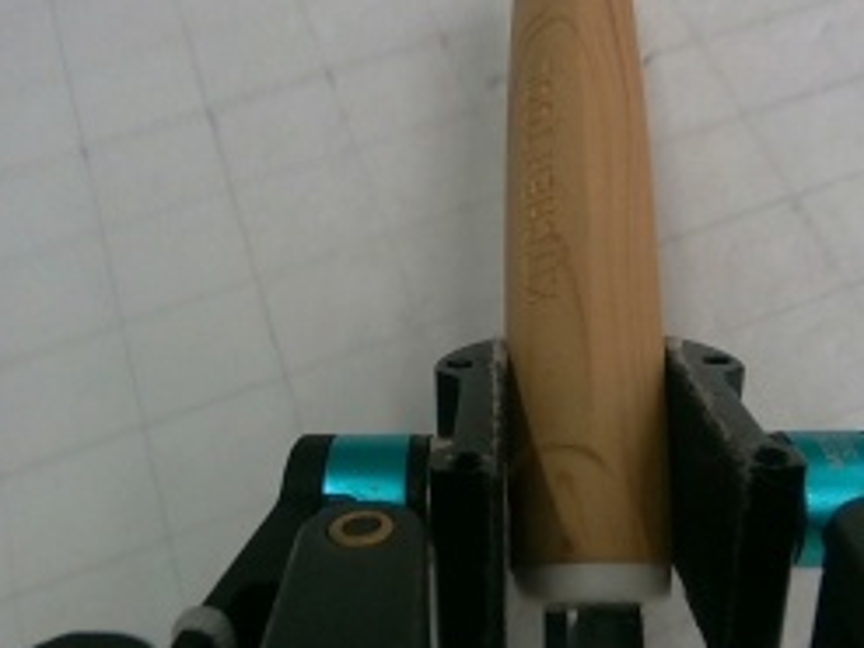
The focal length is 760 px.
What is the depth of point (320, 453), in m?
0.079
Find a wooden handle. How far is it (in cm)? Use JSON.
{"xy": [582, 327], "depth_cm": 8.7}
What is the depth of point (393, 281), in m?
0.132
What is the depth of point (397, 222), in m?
0.136
